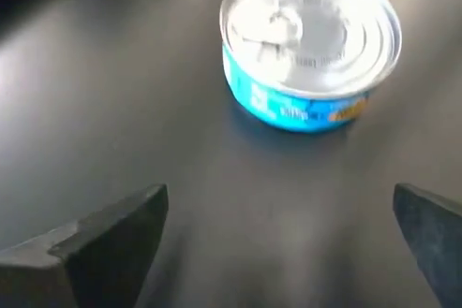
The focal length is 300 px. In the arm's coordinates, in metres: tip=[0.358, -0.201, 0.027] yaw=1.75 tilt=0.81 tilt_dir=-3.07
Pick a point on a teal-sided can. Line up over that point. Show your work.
Teal-sided can: at (309, 48)
Spot straight below the gripper: (269, 214)
Gap right in the image ~ 0.014 m
Gap up in the image ~ 0.067 m
Image right, in the arm's axes = (cos(yaw), sin(yaw)) = (cos(1.75), sin(1.75)) = (-0.178, 0.984)
Image up, in the arm's axes = (-sin(yaw), cos(yaw)) = (-0.984, -0.178)
Move = gap right * image right + gap up * image up = 0.014 * (-0.178, 0.984) + 0.067 * (-0.984, -0.178) = (-0.068, 0.002) m
Goal = tip + move = (0.358, -0.201) + (-0.068, 0.002) = (0.290, -0.199) m
Length of the move = sqrt((-0.068)**2 + 0.002**2) = 0.068 m
Lined up before the move (within 0.02 m)? 0.068 >= 0.02, so no
